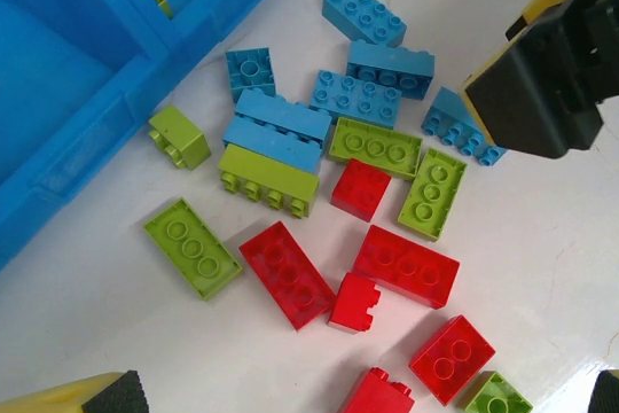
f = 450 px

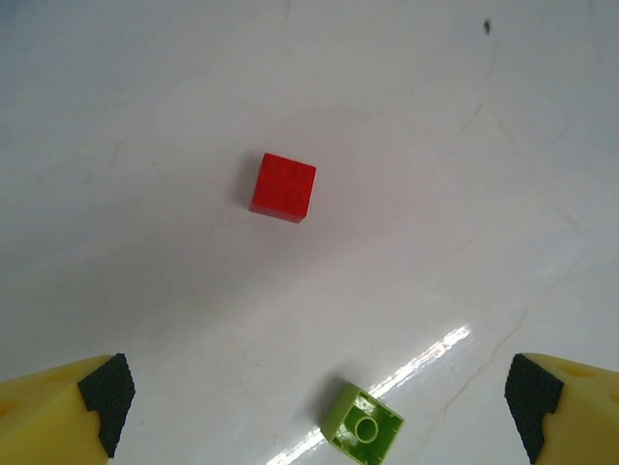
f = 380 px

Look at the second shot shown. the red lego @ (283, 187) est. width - 3.2 cm.
